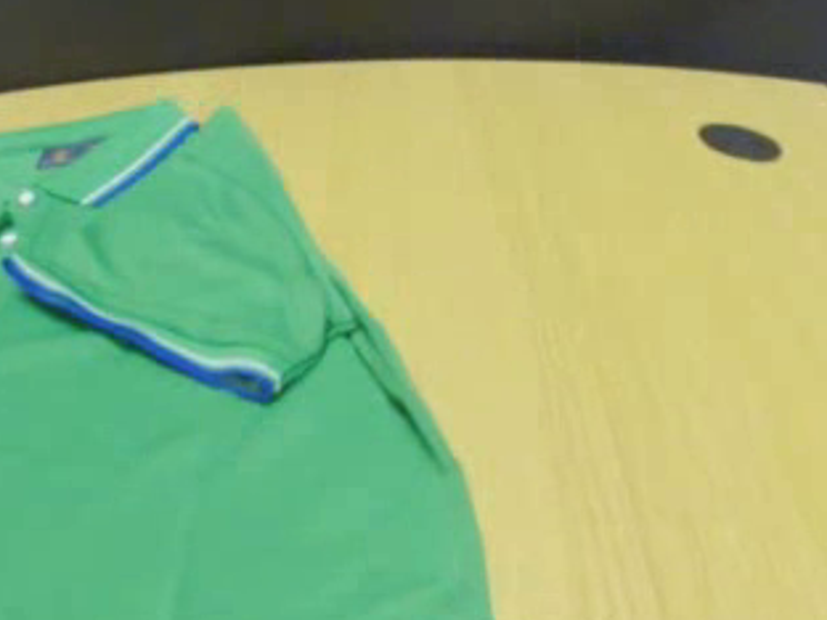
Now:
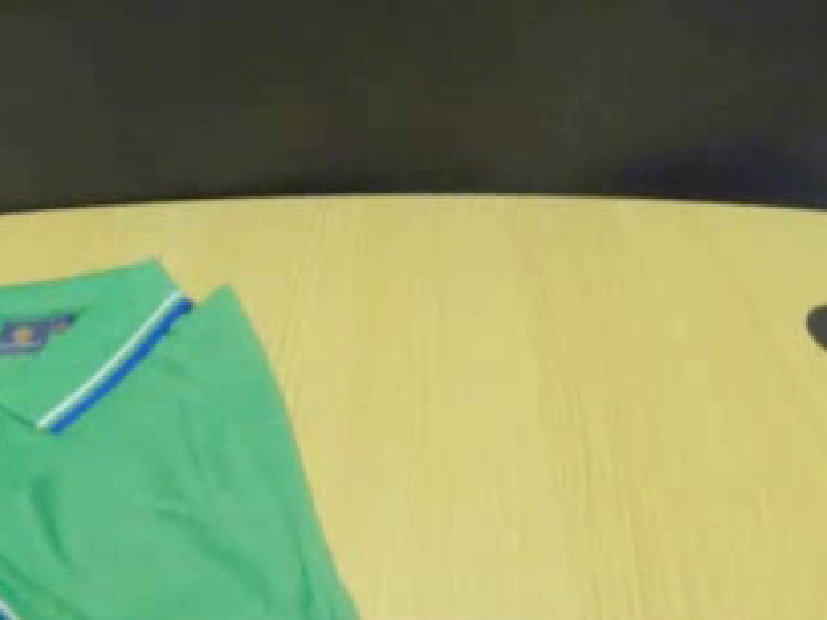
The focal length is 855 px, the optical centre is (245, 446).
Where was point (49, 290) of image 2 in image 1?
[79, 125]
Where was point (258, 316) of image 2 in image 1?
[258, 133]
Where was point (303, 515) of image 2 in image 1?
[302, 235]
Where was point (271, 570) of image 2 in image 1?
[281, 265]
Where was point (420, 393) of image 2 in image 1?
[386, 173]
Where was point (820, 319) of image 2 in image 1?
[711, 135]
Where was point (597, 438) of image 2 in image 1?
[527, 195]
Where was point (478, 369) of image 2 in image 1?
[431, 159]
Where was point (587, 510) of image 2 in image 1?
[520, 233]
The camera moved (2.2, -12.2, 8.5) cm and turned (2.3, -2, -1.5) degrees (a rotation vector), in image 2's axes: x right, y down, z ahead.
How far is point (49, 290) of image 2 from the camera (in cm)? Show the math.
In image 1: (79, 125)
Lens distortion: too large to triangulate
Depth by eye ~ 44.5 cm
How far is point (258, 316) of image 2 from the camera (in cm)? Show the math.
In image 1: (258, 133)
Lens distortion: too large to triangulate
Depth by eye ~ 41.0 cm
